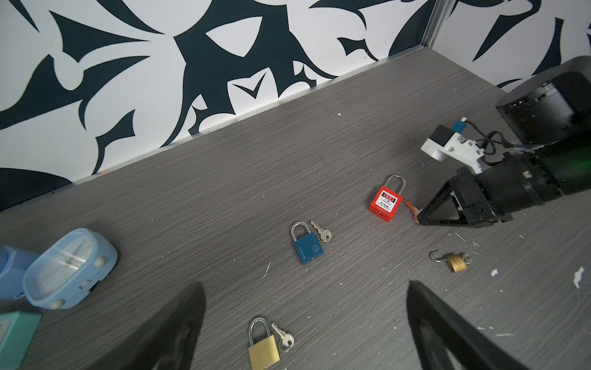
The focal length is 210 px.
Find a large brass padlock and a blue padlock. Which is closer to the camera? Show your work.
Large brass padlock: pixel (263, 352), depth: about 26.2 cm
Blue padlock: pixel (308, 248), depth: about 32.3 cm
Compare the depths: 26.2 < 32.3
Closer: large brass padlock
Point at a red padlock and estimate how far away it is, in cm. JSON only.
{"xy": [384, 204], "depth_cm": 35.1}
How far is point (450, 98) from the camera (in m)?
0.517
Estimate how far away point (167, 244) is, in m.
0.353
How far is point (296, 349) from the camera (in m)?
0.270
